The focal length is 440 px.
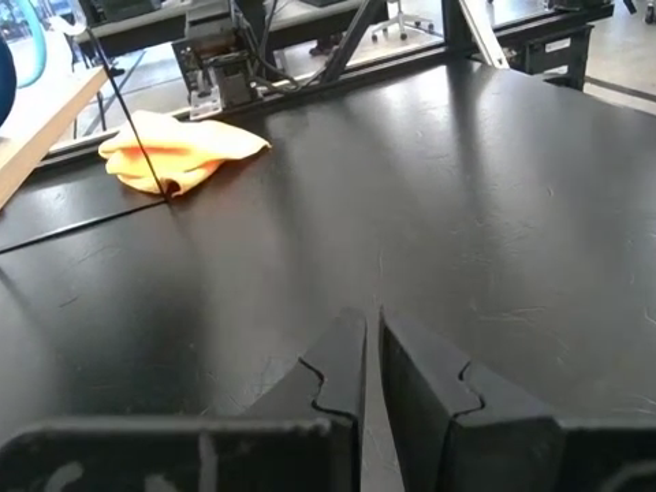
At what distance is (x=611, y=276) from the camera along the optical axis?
0.264m

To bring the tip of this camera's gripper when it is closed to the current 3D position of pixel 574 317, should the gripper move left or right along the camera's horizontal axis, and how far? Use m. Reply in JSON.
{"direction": "right", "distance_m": 0.127}

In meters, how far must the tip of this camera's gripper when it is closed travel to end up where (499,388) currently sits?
0.047

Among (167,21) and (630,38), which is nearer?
(167,21)

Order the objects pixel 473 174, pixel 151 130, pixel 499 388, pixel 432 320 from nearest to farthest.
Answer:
pixel 499 388 < pixel 432 320 < pixel 473 174 < pixel 151 130

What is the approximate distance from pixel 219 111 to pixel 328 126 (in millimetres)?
206

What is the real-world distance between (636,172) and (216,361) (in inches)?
13.67

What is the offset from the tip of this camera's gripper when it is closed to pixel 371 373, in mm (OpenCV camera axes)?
(13, 50, 134)

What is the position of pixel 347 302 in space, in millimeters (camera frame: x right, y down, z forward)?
(13, 38, 295)

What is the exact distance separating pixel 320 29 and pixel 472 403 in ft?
3.833

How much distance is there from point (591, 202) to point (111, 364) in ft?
1.183

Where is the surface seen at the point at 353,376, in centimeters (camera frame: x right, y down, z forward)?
(0.4, 2.0, 6.9)

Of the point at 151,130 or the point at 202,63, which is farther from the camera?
the point at 202,63

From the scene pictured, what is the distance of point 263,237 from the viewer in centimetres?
38.6

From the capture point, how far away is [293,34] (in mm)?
1085

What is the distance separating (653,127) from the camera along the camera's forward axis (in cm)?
39.7

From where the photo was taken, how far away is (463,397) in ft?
0.205

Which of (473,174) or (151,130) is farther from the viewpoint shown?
(151,130)

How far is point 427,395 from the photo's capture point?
6.8cm

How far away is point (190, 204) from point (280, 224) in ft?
0.422

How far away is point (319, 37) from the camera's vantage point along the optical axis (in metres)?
1.098

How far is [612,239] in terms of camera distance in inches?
11.40

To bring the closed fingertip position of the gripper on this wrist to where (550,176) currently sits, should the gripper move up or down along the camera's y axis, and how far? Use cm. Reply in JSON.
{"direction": "up", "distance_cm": 7.8}

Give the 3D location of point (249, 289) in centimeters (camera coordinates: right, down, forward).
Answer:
(-5.8, 3.2, 32.9)

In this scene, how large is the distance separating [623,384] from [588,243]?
4.48 inches

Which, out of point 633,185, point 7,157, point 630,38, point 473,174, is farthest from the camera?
point 630,38

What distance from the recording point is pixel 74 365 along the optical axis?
0.300 metres
